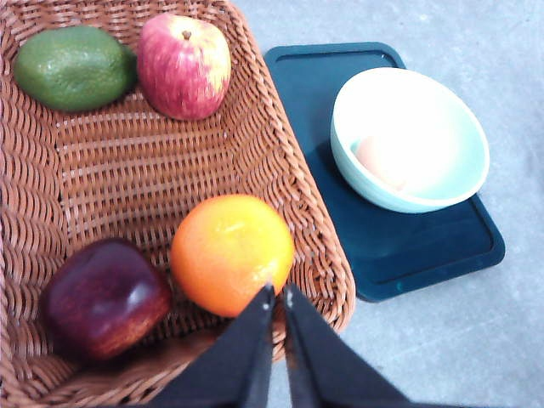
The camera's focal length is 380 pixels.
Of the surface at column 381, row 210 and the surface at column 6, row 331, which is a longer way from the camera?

the surface at column 381, row 210

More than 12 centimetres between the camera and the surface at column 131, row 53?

yes

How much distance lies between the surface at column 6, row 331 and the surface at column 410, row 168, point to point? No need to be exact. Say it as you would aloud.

thirty-three centimetres

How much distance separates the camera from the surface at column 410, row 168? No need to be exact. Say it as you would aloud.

thirty-seven centimetres

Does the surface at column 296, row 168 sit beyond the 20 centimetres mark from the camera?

yes

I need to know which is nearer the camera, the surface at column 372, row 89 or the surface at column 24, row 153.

the surface at column 24, row 153

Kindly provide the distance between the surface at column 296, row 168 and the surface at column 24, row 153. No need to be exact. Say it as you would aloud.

eighteen centimetres

